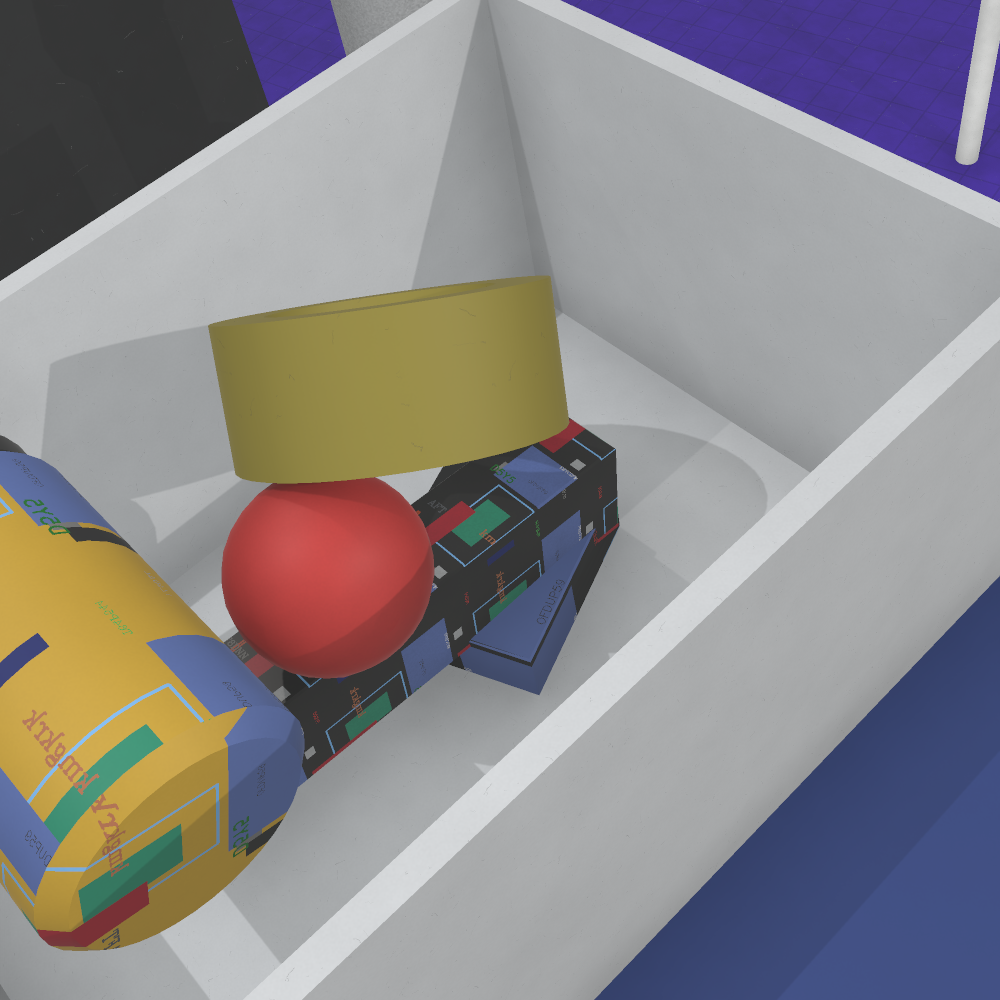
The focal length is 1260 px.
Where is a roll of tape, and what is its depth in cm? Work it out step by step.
Position in the image: (391, 381)
Endpoints: (223, 407), (560, 359)
Span in pixels = sqrt((560 - 223)**2 + (407 - 359)**2) = 340 px
Physical span ~ 10.6 cm
Depth = focal length * physical span / span in pixels = 1260 * 10.6 / 340 = 39.3 cm
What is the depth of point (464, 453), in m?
0.371
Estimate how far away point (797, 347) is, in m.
0.481
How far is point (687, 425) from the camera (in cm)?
55.6
